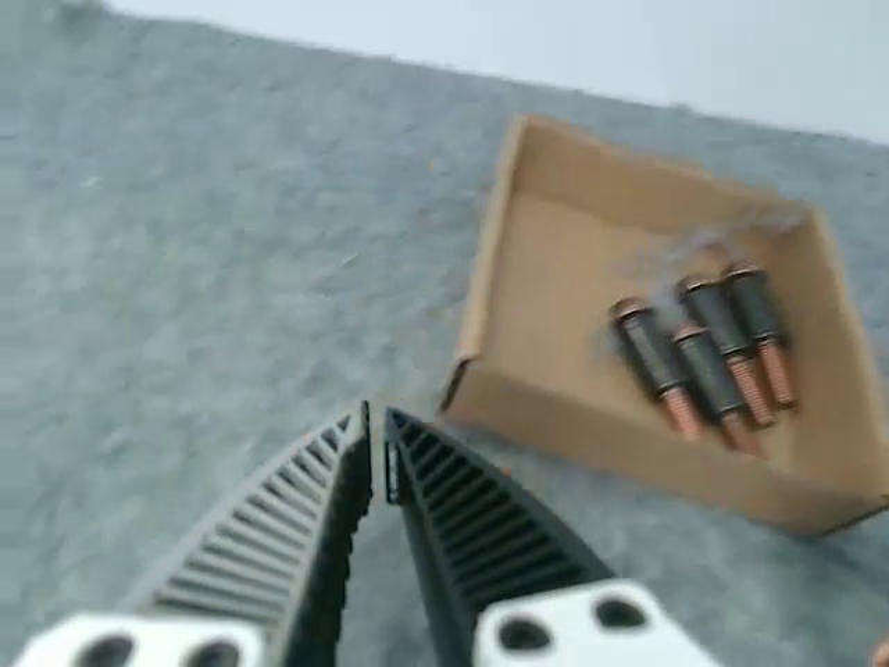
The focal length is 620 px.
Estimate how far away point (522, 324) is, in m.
0.287
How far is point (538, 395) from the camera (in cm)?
22.0
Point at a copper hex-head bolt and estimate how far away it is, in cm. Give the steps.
Pixel: (646, 348)
Edges: (639, 380), (676, 361)
Size in pixels = √((676 − 639)² + (380 − 361)²) = 42 px
Real size ≈ 1.7 cm
Distance from the camera = focal length × real size / size in pixels = 620 × 1.7 / 42 = 25.1 cm
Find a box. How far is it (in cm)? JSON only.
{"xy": [578, 202], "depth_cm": 33.5}
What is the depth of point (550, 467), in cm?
23.8
